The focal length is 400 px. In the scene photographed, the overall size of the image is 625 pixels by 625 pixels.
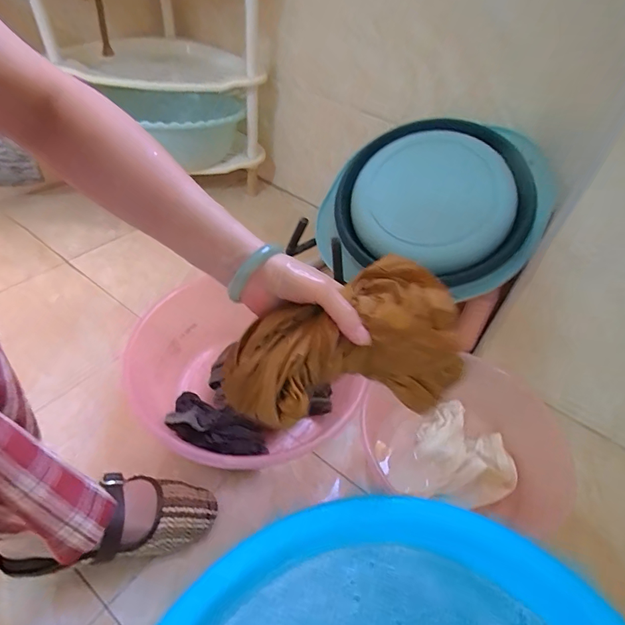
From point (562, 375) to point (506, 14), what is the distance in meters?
0.580

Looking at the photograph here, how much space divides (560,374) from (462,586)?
444 mm

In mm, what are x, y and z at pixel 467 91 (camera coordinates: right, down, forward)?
(297, -424, 743)

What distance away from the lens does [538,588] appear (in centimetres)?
38.9

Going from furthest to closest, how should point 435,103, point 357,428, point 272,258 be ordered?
point 435,103 > point 357,428 > point 272,258

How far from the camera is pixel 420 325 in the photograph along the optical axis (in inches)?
13.69

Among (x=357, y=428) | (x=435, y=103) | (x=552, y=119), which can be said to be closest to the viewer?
(x=357, y=428)

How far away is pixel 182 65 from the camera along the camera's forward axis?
0.955m

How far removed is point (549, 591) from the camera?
383 millimetres

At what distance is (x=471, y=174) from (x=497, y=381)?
0.401m

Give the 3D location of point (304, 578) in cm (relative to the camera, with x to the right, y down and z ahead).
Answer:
(-0.8, 26.1, 39.5)

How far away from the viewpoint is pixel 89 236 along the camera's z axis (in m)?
0.926

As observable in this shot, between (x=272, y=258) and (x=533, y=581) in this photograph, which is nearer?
(x=272, y=258)

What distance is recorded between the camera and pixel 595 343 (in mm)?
638

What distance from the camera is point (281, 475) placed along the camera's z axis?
0.593m

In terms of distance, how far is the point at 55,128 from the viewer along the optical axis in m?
0.309

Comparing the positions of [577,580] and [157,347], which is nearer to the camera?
[577,580]

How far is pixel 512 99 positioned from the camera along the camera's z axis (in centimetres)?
70.5

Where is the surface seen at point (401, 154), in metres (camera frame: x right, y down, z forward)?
(0.169, -0.301, 0.740)

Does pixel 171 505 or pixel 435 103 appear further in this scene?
pixel 435 103

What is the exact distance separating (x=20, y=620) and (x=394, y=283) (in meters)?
0.550

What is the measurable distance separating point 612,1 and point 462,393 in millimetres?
568

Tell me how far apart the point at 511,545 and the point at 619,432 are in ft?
1.412
